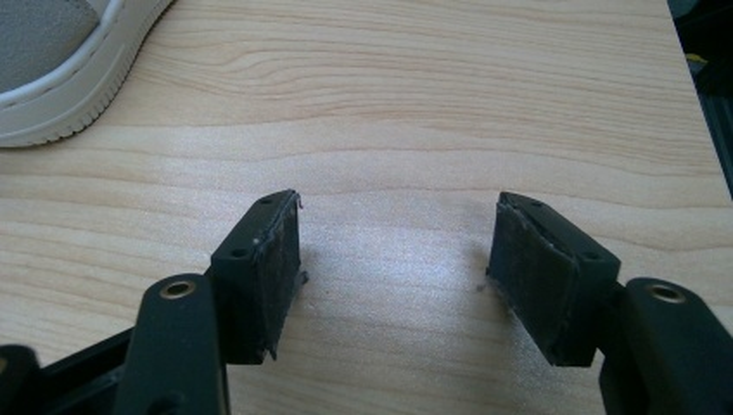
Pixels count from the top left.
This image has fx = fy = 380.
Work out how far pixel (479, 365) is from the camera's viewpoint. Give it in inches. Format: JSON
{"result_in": 3.8}
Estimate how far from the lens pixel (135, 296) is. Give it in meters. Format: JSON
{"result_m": 0.104}
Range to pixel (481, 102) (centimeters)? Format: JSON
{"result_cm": 14.0}
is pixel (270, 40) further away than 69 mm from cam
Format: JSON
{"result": true}
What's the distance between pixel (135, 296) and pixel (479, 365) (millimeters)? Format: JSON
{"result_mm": 95}
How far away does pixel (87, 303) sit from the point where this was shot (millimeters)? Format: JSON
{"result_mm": 103}
